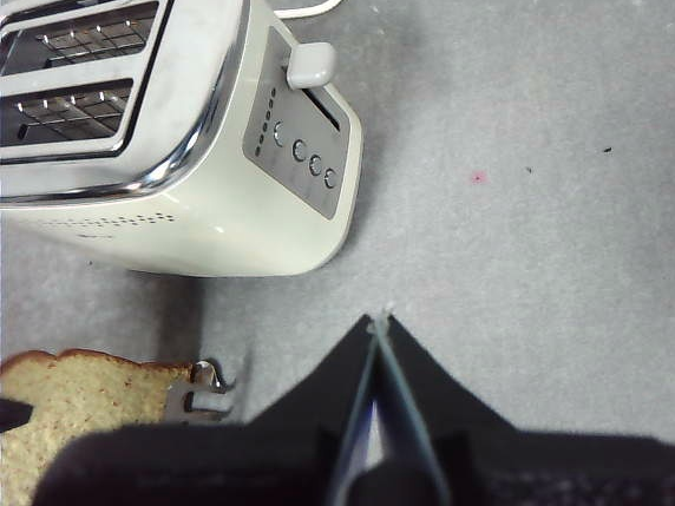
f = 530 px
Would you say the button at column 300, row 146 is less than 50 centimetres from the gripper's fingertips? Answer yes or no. Yes
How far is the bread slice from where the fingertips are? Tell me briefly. Around 24.7 centimetres to the bread slice.
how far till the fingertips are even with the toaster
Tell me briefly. The toaster: 13.7 centimetres.
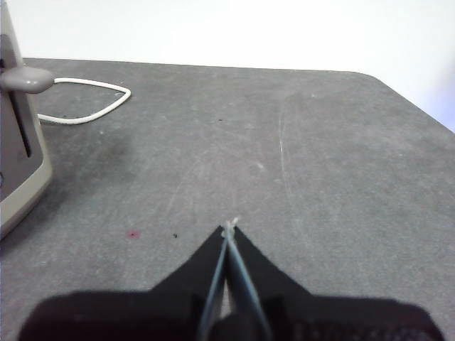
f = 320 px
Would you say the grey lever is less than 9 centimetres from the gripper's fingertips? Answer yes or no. No
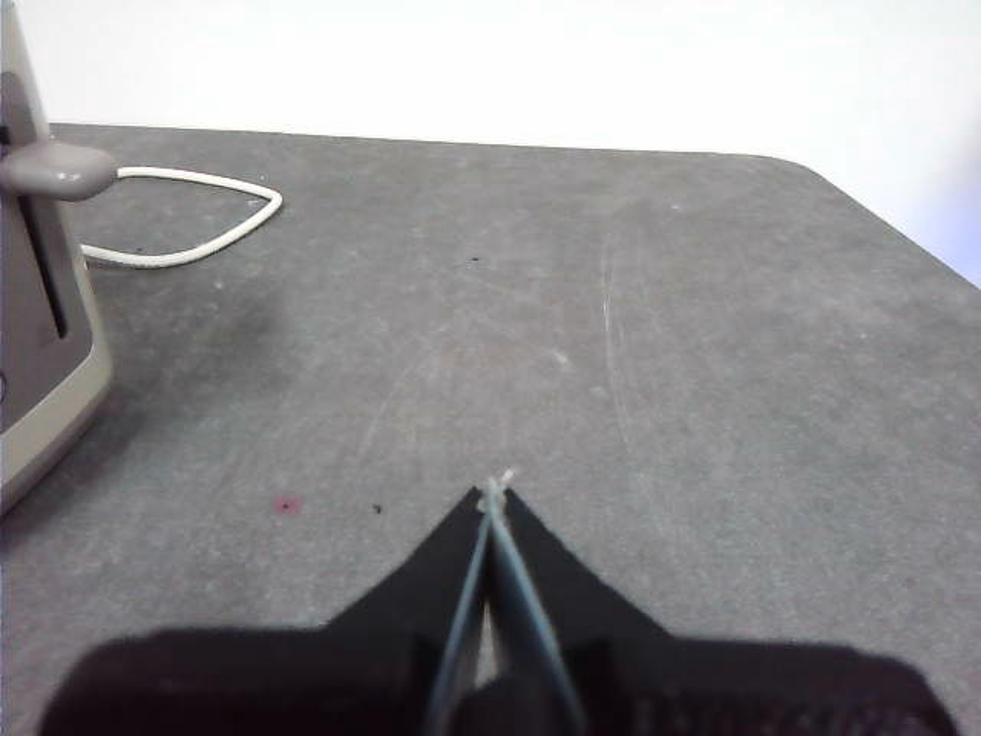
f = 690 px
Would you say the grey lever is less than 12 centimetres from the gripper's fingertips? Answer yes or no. No
